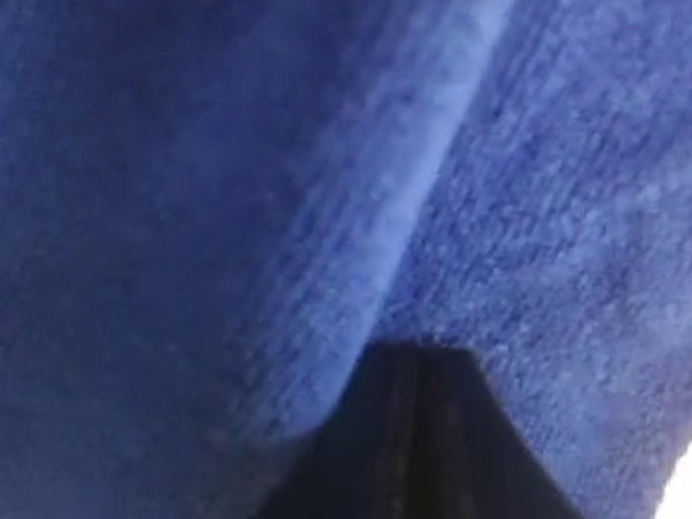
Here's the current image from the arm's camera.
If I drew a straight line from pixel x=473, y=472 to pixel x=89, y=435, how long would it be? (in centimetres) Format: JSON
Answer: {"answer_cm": 5.5}
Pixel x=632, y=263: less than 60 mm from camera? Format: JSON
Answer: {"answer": false}
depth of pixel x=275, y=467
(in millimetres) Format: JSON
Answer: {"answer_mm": 116}
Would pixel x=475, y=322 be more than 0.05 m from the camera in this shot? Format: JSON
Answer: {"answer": true}
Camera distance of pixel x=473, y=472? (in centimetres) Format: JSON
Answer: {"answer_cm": 8.8}
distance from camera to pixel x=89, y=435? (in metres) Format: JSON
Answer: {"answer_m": 0.123}
